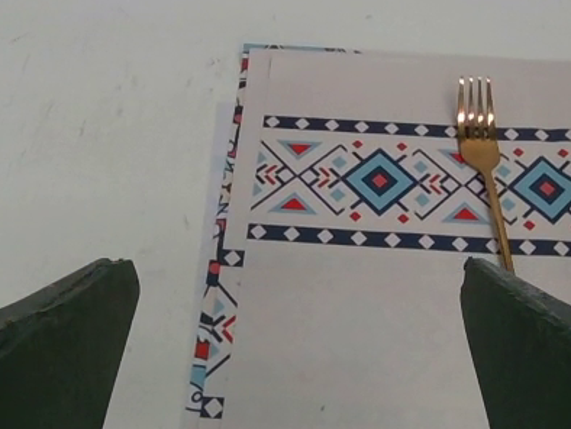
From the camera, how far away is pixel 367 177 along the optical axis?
1.090ft

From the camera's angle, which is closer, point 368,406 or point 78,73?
point 368,406

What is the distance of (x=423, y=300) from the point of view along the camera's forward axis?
0.29 metres

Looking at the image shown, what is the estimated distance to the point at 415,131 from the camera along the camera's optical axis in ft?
1.15

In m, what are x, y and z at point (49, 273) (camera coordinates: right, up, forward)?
(-0.126, -0.031, 0.305)

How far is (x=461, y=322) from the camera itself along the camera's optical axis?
287 mm

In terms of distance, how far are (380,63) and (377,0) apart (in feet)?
0.21

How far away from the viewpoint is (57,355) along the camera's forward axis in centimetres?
10.6

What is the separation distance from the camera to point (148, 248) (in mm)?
312

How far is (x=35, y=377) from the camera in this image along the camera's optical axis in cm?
9.8

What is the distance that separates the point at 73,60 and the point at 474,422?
1.088 feet

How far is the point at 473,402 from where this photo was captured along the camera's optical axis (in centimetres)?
26.8

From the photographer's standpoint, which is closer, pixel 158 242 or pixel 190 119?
pixel 158 242

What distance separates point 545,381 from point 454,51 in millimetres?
326

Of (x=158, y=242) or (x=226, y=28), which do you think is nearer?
(x=158, y=242)

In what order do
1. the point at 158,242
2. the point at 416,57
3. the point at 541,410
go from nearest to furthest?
the point at 541,410
the point at 158,242
the point at 416,57

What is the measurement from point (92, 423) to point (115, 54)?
0.32m

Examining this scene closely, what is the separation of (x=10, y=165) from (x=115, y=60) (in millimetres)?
100

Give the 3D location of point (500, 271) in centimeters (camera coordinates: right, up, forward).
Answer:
(5.0, -1.3, 13.1)

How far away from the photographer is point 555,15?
15.82 inches

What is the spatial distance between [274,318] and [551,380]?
0.20m

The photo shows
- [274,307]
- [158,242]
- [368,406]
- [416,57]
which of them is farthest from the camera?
[416,57]

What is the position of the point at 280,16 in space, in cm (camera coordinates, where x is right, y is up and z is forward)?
(-0.4, 14.2, 40.5)
